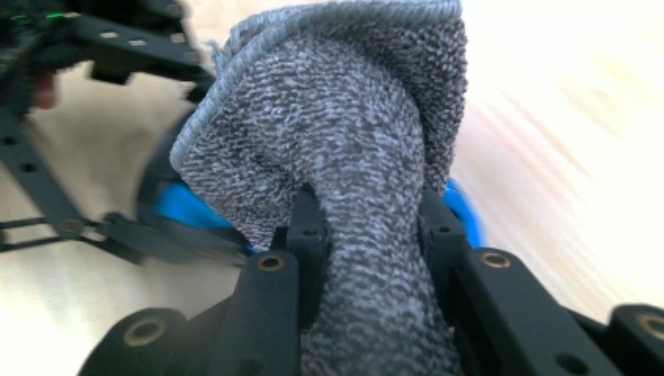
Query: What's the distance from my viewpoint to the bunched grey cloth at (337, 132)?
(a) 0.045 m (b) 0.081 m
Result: b
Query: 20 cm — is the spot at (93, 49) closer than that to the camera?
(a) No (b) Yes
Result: b
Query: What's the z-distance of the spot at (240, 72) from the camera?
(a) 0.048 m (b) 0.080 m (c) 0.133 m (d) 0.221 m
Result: b
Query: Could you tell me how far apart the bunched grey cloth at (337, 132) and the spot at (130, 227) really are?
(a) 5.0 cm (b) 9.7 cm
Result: b
